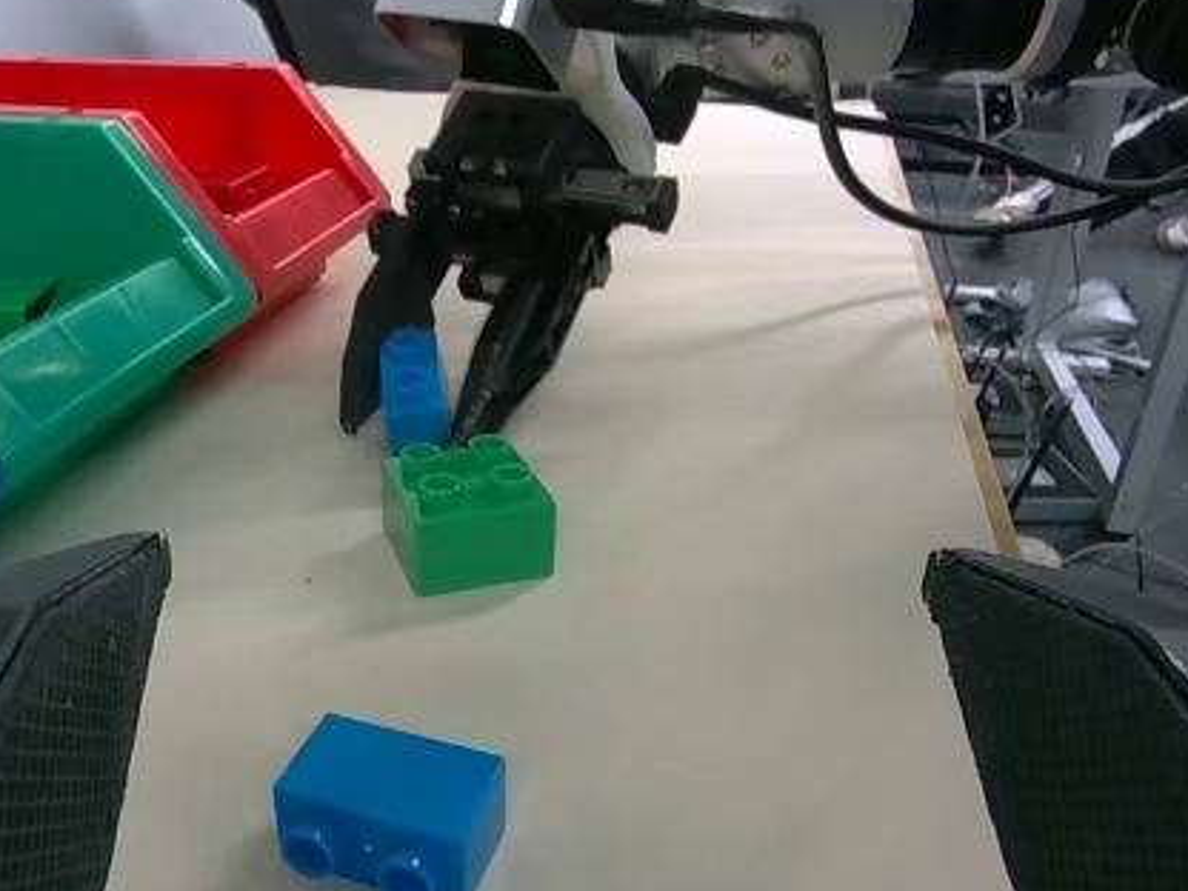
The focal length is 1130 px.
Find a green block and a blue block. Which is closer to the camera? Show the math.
Green block: pixel (466, 512), depth ≈ 24.3 cm
Blue block: pixel (386, 806), depth ≈ 16.8 cm
Comparison: 16.8 < 24.3
Closer: blue block
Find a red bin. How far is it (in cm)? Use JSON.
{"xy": [247, 141], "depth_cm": 43.6}
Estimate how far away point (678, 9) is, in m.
0.275
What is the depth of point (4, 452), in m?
0.235
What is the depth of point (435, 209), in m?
0.321
